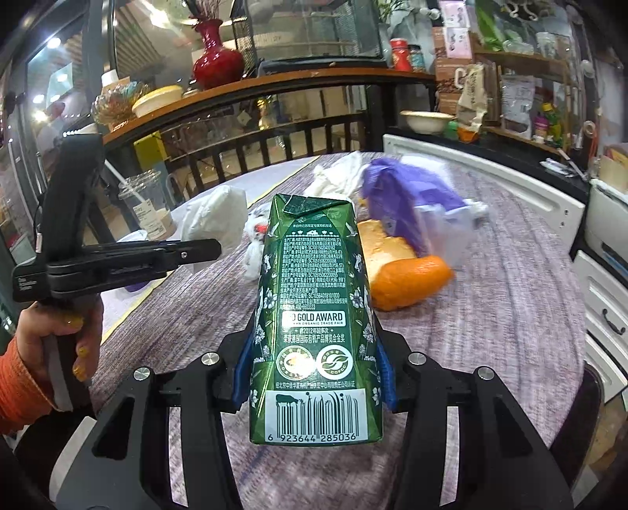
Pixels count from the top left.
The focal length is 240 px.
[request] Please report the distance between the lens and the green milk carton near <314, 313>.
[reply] 88 mm
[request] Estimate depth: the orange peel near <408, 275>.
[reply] 170 mm
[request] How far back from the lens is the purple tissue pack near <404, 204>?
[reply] 208 mm
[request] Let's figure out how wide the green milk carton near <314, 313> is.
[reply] 45 mm
